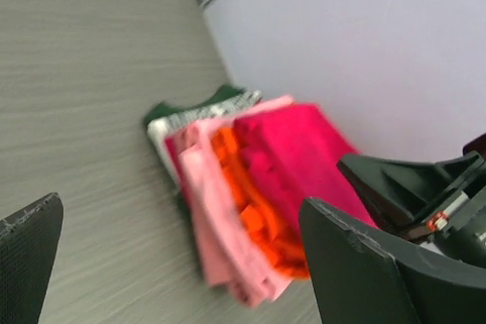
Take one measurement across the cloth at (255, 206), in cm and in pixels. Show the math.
True size ≈ 17.7 cm
Endpoints: (211, 138), (303, 279)
Apparent size = sqrt((303 - 211)^2 + (279 - 138)^2) = 168 px
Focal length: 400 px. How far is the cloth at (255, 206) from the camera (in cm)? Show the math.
Distance from the camera = focal length * true size / apparent size = 400 * 17.7 / 168 = 42.1 cm
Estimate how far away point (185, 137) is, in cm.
44.9
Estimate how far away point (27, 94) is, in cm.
40.9
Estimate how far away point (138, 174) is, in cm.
46.7
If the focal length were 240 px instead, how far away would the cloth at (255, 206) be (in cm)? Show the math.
Distance from the camera = focal length * true size / apparent size = 240 * 17.7 / 168 = 25.3 cm
